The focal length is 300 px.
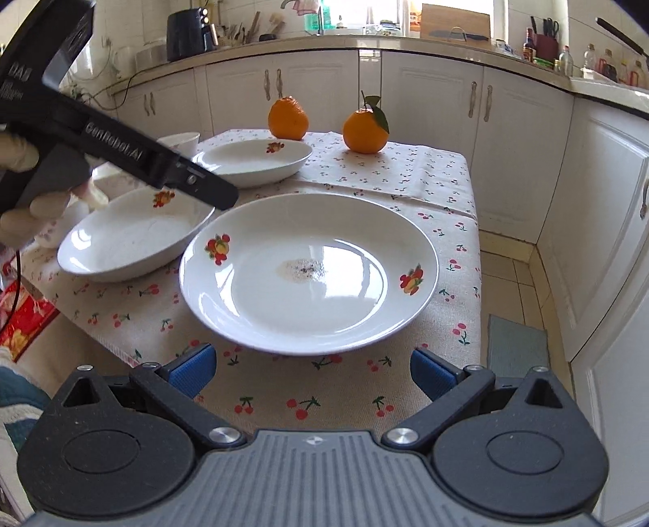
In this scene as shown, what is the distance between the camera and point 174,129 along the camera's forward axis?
1.426 meters

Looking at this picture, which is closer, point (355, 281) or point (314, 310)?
point (314, 310)

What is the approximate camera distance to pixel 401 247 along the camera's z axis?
0.764 feet

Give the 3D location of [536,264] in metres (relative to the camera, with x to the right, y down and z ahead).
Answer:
(0.928, -0.059, 1.014)

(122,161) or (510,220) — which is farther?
(510,220)

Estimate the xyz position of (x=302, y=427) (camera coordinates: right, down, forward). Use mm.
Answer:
(-6, 77, 144)

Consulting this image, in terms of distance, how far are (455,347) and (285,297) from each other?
4.82 inches

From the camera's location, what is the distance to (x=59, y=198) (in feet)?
0.432

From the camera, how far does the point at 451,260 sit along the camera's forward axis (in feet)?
0.830

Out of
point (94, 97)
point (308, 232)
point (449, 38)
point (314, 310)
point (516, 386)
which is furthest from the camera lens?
point (94, 97)

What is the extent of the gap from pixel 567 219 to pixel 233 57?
1476mm

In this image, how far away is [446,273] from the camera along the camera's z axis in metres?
0.240

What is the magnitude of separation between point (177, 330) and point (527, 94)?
1218 millimetres

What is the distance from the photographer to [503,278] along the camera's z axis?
104.6 cm

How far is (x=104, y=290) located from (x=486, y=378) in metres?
0.286

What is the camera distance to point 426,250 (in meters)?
0.214

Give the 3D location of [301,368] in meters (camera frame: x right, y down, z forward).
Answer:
(-0.007, 0.053, 0.173)

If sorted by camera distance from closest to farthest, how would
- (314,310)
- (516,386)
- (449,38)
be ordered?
(516,386), (314,310), (449,38)

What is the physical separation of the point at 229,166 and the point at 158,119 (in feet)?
4.728

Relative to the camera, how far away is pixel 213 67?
3.672 feet

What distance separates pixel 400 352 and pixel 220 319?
11.5 cm

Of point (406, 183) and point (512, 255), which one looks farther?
point (512, 255)

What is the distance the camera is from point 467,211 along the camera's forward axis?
0.336m
